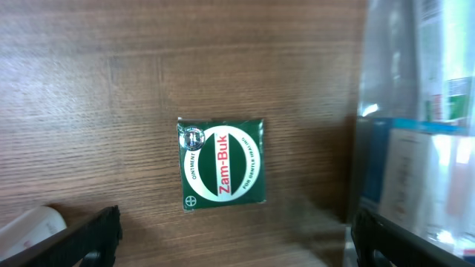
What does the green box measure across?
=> Edge to edge, the green box spans 0.062m.
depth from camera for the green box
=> The picture puts the green box at a depth of 0.177m.
